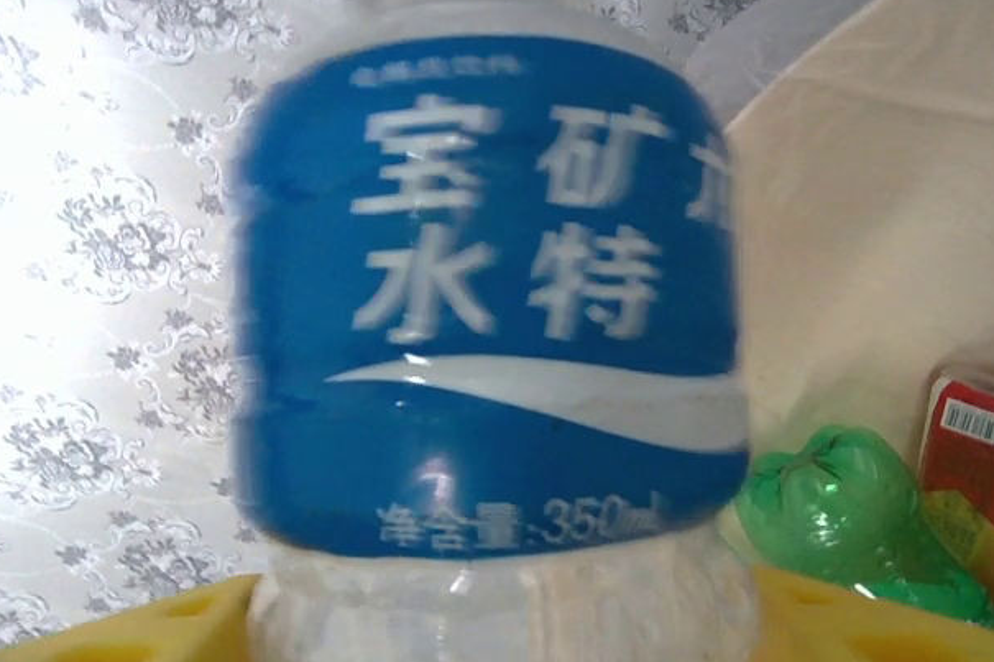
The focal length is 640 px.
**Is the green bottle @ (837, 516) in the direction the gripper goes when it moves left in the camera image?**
no

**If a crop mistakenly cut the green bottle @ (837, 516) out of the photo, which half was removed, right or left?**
right

